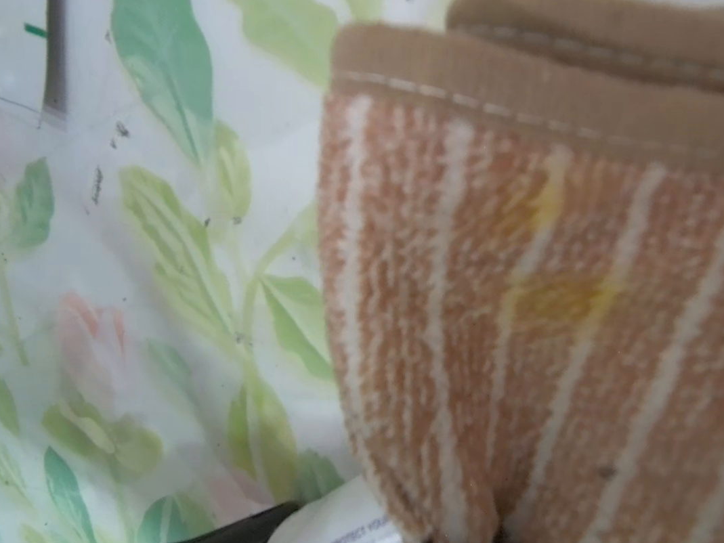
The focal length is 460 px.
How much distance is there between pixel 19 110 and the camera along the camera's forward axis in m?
0.172

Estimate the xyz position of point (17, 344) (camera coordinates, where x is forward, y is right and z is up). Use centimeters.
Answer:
(21.2, -13.0, -2.7)

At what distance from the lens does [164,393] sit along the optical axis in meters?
0.175

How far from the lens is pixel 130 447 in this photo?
194 mm

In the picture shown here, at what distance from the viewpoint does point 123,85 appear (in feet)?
0.484

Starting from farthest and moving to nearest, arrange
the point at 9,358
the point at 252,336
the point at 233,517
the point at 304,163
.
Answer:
the point at 9,358 → the point at 233,517 → the point at 252,336 → the point at 304,163

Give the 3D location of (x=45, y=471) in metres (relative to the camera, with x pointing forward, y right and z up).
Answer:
(0.230, -0.131, -0.080)

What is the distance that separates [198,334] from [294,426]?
0.041m

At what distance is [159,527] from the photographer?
19.9 cm

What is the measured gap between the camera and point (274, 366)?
146 millimetres

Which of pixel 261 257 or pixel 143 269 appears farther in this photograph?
pixel 143 269

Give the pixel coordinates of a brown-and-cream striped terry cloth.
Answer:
(699, 380)

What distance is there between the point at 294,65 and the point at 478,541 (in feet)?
0.348

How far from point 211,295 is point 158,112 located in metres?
0.050

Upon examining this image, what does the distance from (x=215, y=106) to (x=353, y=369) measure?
3.11 inches

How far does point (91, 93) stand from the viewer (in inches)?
6.10

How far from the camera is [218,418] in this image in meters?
0.165

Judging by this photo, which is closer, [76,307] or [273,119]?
[273,119]
